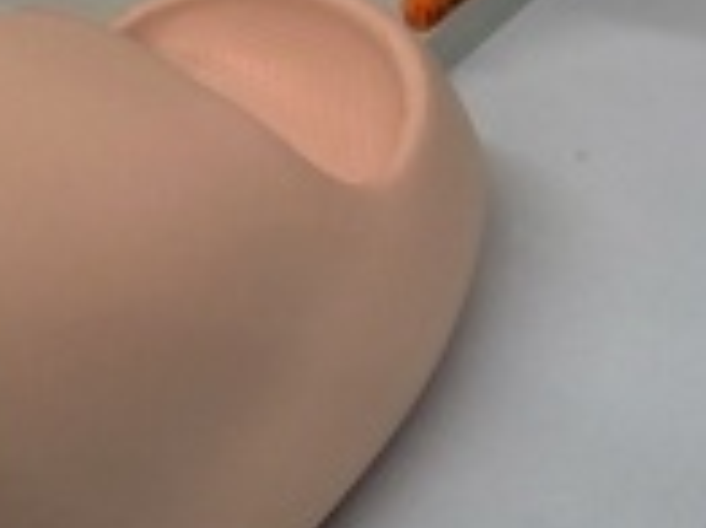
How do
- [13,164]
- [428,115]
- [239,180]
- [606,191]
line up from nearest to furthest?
[13,164]
[239,180]
[428,115]
[606,191]

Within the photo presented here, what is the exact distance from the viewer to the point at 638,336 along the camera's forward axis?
20.2 centimetres

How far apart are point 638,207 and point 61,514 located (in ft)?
0.439

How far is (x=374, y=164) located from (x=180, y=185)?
4.6cm

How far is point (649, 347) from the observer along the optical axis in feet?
0.656

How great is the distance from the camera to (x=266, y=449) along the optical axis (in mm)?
158

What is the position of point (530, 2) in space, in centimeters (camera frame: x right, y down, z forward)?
(4.1, -6.2, 29.2)

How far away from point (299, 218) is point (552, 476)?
5.6cm

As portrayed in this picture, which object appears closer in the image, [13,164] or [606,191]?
[13,164]

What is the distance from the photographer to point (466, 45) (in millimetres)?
277

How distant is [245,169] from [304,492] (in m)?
0.047

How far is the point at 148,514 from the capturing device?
0.144 meters

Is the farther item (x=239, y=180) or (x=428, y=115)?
(x=428, y=115)

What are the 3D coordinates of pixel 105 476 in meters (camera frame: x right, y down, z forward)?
(-0.030, 0.026, 0.140)

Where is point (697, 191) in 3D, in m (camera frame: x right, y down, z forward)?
(0.063, -0.013, 0.229)

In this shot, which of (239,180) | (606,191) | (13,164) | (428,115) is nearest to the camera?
(13,164)

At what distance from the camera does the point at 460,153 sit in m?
0.205

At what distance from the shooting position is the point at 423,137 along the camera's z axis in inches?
7.70

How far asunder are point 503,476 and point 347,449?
27mm

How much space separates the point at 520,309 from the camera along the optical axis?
0.211m

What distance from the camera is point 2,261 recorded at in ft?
0.448
